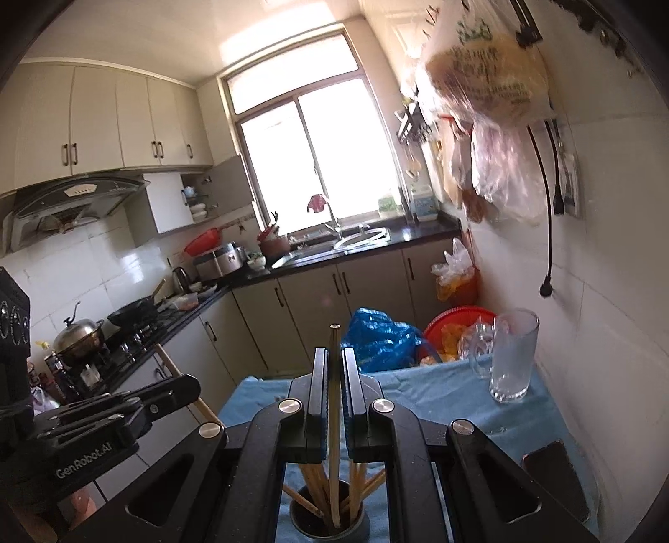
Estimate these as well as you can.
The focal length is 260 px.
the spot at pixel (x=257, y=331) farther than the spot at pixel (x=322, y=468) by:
1.47 m
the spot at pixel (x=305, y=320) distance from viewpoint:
1.59 m
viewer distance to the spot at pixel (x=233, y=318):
1.58 m
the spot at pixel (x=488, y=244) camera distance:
0.86 m
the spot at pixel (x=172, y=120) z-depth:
1.33 m
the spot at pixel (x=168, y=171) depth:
1.40 m
